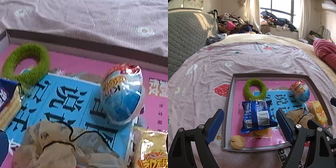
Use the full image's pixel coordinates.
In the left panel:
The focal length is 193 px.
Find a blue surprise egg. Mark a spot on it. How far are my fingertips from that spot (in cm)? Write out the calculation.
Where the fingertips would meet: at (90, 128), depth ≈ 12.9 cm
Blue surprise egg: at (121, 94), depth ≈ 18.3 cm
Ahead = object depth - fingertip depth = 18.3 - 12.9 = 5.4 cm
Right of the fingertips ≈ 3.1 cm
Down from the fingertips ≈ -1.8 cm
Straight-line distance = sqrt(ahead^2 + right^2 + down^2) = sqrt(5.4^2 + 3.1^2 + (-1.8)^2) = 6.5 cm
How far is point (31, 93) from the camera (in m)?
0.24
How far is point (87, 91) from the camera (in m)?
0.25
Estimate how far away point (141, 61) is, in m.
0.27
